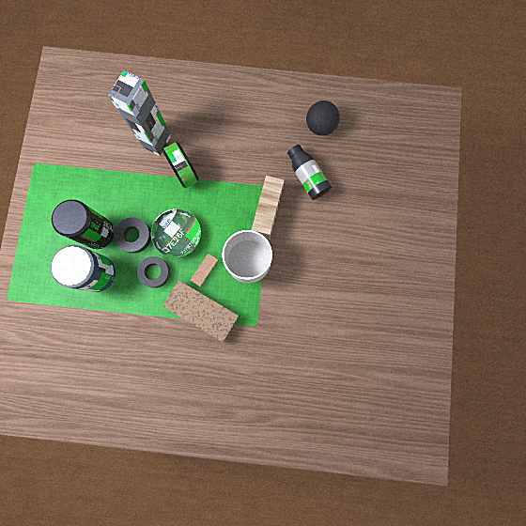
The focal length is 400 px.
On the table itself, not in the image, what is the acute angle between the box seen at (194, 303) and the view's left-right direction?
30°

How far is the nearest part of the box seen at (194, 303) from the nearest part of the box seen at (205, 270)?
0.9 centimetres

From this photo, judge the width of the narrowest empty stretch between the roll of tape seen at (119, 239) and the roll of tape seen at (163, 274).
2.1 centimetres

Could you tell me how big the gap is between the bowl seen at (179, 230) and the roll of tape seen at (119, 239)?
0.6 centimetres

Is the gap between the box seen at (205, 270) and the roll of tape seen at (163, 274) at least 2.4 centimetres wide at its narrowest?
Yes

